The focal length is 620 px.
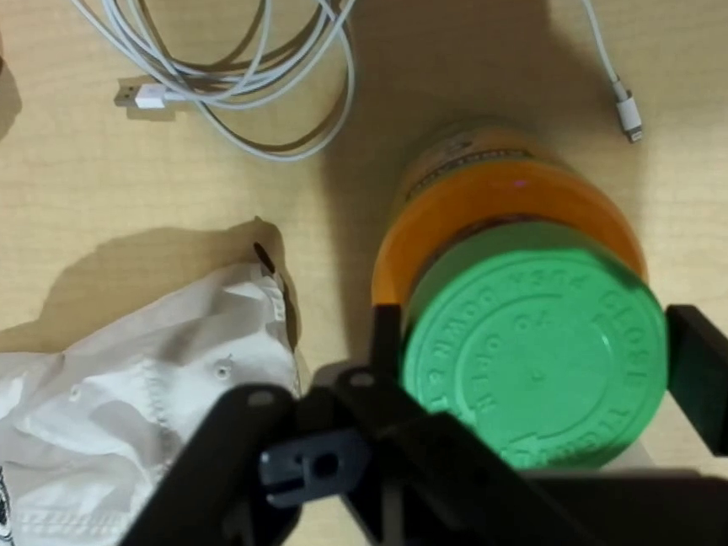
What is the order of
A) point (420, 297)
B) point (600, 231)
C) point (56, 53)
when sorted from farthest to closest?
point (56, 53), point (600, 231), point (420, 297)

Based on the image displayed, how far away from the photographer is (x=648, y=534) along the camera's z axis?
0.266 ft

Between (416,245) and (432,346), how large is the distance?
0.053 meters

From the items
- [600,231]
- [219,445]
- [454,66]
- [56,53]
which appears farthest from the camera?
[56,53]

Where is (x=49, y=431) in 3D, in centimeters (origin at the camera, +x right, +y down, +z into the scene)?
(-15.2, 7.7, 31.7)

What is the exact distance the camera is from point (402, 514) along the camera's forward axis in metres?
0.101

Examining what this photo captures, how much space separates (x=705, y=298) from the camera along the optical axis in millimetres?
331

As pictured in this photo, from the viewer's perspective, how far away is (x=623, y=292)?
0.472 feet

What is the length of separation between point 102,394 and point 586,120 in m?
0.271

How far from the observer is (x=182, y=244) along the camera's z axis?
35.5 cm

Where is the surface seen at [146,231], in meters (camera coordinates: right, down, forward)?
(-0.119, -0.023, 0.354)

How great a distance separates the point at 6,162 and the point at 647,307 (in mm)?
337

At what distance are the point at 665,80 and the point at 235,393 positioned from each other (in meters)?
0.277

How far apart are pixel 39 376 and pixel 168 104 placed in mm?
159

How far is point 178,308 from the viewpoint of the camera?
0.340m

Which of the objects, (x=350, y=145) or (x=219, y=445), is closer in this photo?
(x=219, y=445)

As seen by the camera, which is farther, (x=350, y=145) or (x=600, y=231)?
(x=350, y=145)

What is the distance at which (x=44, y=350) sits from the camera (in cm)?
38.8

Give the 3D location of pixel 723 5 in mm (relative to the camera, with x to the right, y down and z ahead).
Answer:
(172, -129, 282)

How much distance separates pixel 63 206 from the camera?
1.166 feet

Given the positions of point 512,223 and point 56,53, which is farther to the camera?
point 56,53

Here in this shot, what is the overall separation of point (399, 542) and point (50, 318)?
1.098ft

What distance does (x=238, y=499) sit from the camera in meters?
0.091
